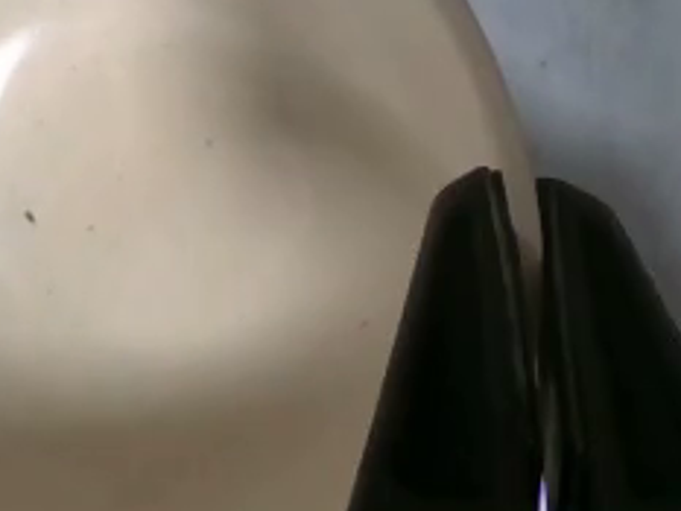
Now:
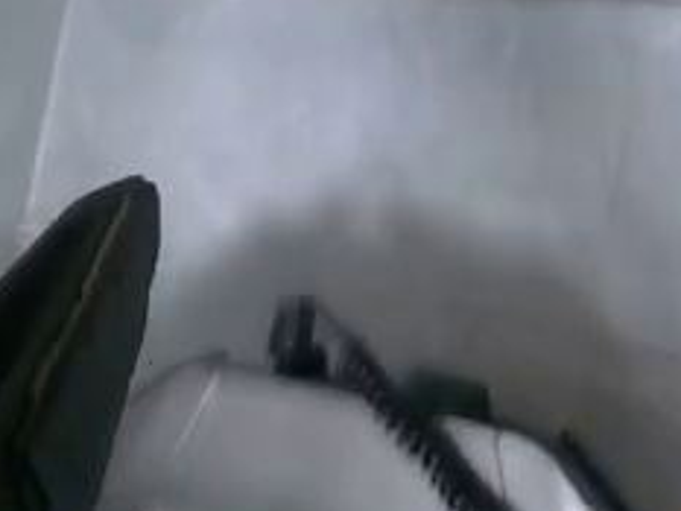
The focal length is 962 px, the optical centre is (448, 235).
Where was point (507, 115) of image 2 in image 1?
out of view
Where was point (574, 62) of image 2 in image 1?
out of view
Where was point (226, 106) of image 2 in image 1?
out of view
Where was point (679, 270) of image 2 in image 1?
out of view
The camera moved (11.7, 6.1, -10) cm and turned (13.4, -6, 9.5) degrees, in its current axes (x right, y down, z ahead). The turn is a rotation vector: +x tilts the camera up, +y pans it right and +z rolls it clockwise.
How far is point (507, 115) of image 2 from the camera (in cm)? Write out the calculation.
Same point in image 1: out of view, so can't triangulate
Depth ≈ 78.6 cm
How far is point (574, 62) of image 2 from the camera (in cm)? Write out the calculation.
Same point in image 1: out of view, so can't triangulate
Depth ≈ 77.2 cm
